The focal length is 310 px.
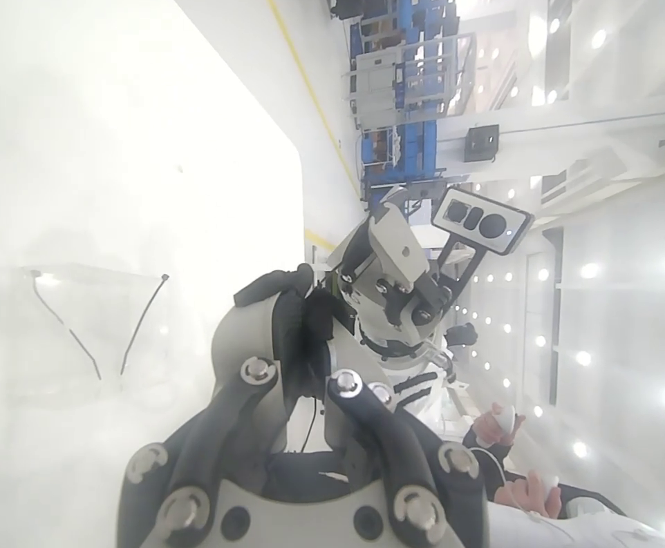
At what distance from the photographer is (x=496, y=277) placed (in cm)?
694.2

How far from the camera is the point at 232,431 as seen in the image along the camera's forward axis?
0.233ft

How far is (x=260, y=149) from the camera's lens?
0.572m

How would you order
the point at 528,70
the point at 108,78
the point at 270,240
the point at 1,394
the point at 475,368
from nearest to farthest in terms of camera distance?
the point at 1,394 < the point at 108,78 < the point at 270,240 < the point at 528,70 < the point at 475,368

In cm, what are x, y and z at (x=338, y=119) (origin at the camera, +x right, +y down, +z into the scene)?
(4.3, -196.7, 425.9)

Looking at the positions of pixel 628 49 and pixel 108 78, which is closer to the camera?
pixel 108 78

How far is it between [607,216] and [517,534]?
657.1cm

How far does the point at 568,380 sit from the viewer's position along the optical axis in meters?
5.495

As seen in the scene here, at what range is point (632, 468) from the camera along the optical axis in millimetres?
4301

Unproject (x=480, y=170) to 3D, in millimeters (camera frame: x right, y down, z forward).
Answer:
(2551, -1745, 5836)

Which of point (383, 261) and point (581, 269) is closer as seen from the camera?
point (383, 261)

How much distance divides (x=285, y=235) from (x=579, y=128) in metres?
6.341

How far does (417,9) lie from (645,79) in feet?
10.343

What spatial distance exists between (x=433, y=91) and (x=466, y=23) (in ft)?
4.459

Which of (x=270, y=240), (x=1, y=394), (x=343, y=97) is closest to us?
(x=1, y=394)

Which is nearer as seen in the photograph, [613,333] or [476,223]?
[476,223]

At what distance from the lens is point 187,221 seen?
36.5cm

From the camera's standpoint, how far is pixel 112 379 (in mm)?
249

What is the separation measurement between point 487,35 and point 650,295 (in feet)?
15.296

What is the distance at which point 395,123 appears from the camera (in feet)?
17.478

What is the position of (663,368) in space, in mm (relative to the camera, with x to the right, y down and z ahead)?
(4301, 1281, 4278)

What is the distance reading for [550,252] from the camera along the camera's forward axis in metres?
6.288

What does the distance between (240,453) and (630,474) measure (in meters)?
6.484
